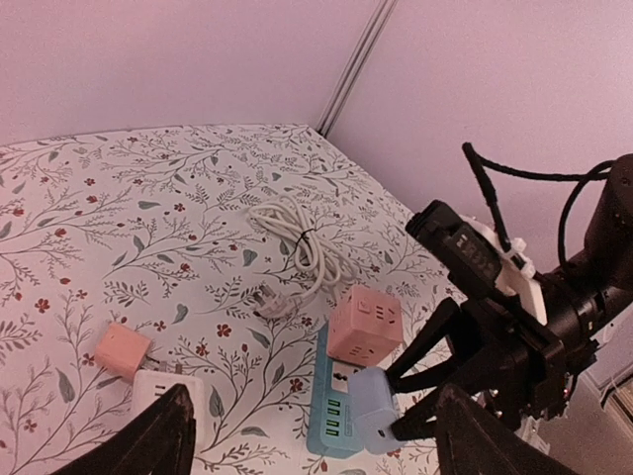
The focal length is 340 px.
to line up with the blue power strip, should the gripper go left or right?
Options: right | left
right

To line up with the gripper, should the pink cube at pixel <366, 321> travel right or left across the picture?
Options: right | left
left

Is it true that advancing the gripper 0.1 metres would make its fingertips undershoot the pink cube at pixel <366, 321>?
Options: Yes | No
Yes

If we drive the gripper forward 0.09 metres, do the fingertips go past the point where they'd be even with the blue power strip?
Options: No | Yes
No

